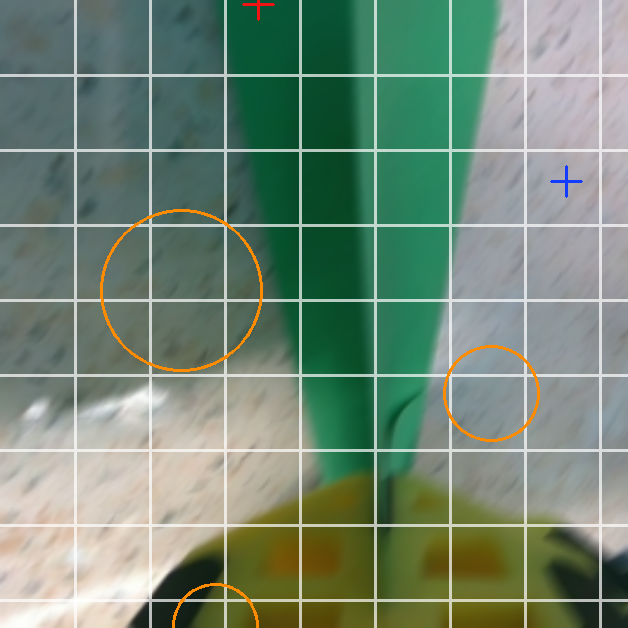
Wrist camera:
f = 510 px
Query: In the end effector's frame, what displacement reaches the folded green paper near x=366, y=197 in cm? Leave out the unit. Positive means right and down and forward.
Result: -0.4, -4.5, 4.2
